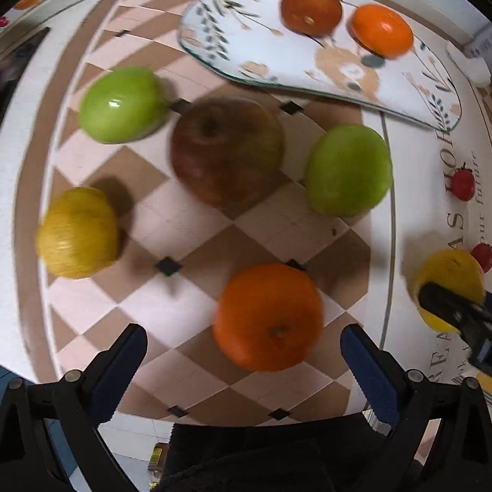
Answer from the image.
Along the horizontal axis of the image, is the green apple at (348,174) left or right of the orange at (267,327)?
Right

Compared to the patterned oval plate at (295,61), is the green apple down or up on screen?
Down

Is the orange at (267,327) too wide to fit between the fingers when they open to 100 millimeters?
Nope

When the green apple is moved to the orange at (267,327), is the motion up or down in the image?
Down

